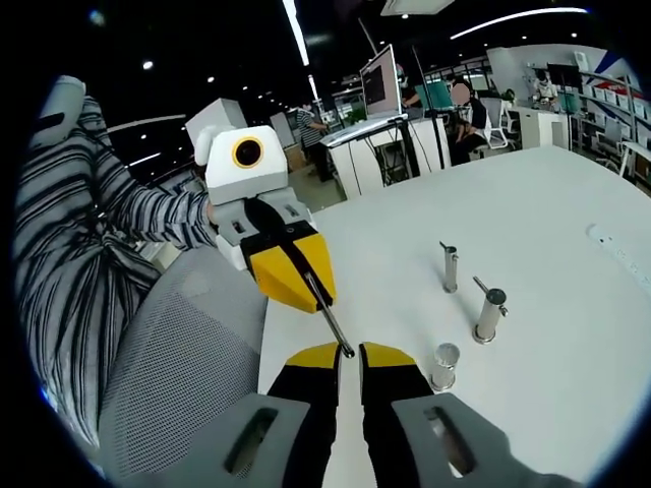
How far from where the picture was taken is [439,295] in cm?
24.1

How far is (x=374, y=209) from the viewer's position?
47.9cm

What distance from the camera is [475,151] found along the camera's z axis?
1.789 m

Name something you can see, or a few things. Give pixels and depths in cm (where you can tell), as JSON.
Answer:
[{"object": "short silver metal pin", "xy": [442, 367], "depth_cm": 12.1}, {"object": "thin dark cotter pin", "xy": [328, 314]}]

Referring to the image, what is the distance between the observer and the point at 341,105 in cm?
384.0

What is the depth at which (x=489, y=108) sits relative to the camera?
1520mm

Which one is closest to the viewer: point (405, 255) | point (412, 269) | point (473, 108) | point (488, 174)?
point (412, 269)

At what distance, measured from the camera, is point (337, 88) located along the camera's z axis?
3868mm

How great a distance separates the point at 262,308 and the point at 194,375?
6.89 inches

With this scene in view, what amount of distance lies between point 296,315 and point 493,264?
289 millimetres

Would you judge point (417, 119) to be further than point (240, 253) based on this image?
Yes

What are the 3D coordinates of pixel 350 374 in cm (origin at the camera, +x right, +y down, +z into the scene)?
(1.2, 13.3, 19.9)

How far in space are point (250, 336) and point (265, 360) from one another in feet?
0.237

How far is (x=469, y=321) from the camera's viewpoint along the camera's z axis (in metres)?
0.196

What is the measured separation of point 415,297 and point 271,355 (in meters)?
0.202

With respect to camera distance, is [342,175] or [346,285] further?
[342,175]

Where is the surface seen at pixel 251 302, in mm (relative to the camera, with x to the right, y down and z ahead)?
(-148, 91, 338)

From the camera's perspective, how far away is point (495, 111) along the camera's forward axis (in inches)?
58.31
